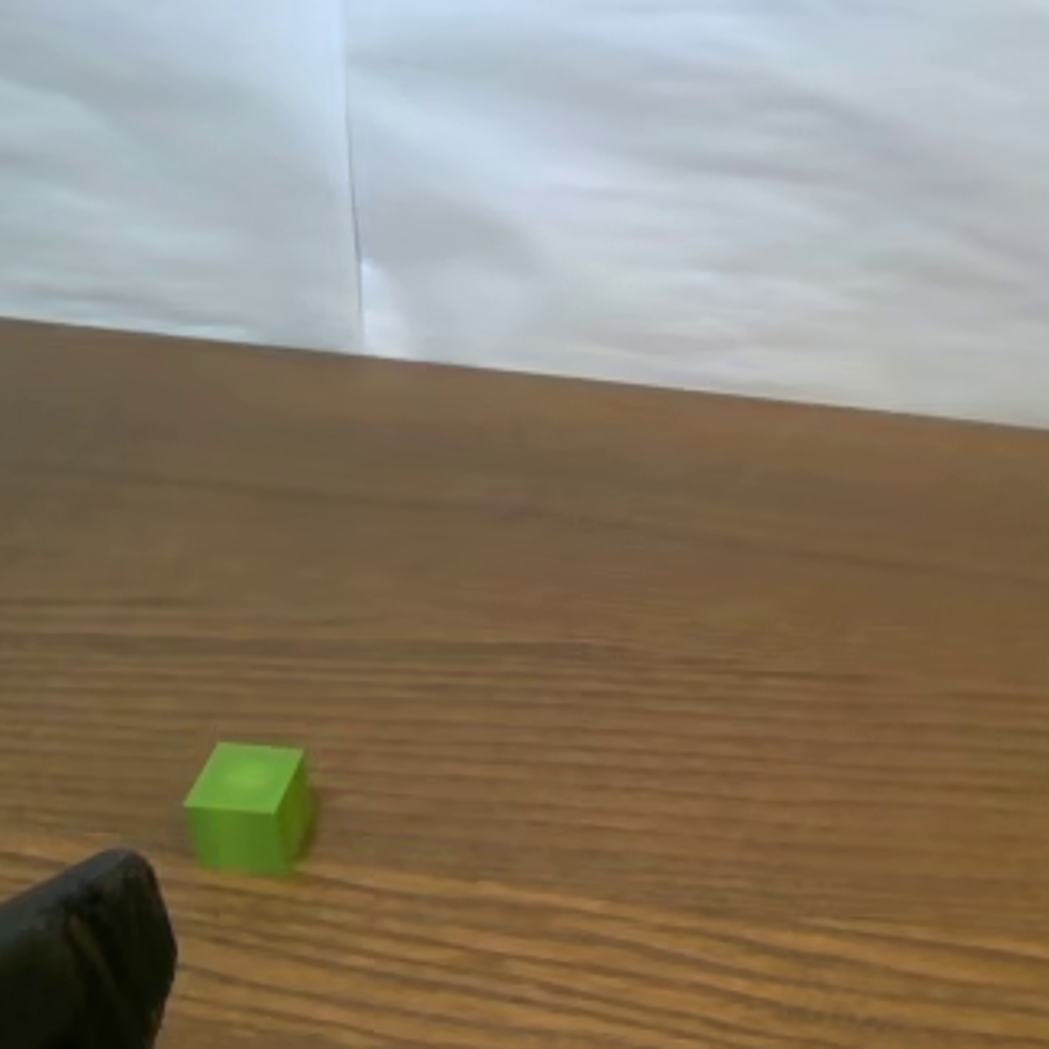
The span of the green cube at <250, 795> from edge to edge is 3 cm.
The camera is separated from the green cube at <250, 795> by 30 cm.
